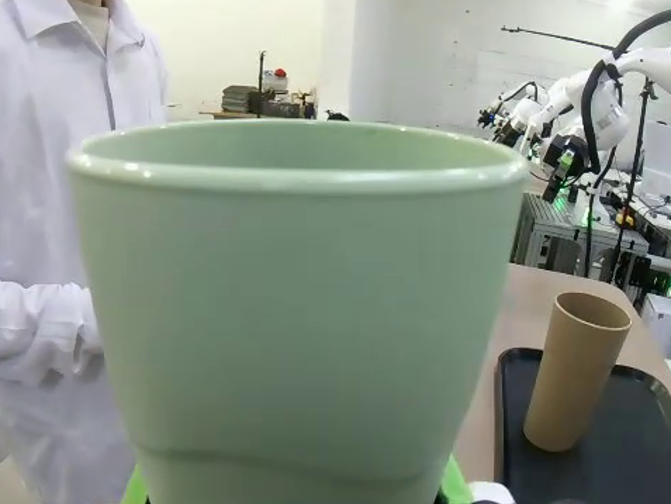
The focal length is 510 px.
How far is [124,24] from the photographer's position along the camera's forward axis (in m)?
0.555

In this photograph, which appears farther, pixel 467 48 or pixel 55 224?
pixel 467 48

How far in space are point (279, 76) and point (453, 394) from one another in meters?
4.756

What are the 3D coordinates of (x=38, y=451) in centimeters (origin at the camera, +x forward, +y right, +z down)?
(52.8, -36.9, 24.6)

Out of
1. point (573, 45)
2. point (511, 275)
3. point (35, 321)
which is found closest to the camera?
point (35, 321)

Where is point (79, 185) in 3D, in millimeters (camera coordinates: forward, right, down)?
(61, -33, -9)

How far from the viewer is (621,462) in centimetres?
46.0

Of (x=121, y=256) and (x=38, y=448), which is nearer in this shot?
(x=121, y=256)

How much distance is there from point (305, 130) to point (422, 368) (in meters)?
0.069

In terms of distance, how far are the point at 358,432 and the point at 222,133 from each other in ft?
0.232

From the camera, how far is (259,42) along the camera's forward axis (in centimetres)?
448.7

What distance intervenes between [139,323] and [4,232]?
1.658 ft

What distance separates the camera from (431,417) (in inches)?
2.92

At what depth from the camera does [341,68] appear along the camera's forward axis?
3922 millimetres

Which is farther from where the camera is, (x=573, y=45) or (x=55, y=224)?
(x=573, y=45)

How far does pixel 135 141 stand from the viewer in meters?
0.088

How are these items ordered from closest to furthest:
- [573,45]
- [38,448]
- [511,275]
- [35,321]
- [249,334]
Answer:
[249,334], [35,321], [38,448], [511,275], [573,45]

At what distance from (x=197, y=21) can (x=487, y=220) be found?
5.120m

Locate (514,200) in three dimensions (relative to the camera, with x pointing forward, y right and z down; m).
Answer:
(0.068, 0.025, -0.007)

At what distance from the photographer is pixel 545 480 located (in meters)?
0.433

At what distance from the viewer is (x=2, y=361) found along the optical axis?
0.452 m

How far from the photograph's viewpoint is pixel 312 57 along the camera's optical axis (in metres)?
4.427

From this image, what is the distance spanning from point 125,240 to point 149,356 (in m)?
0.017
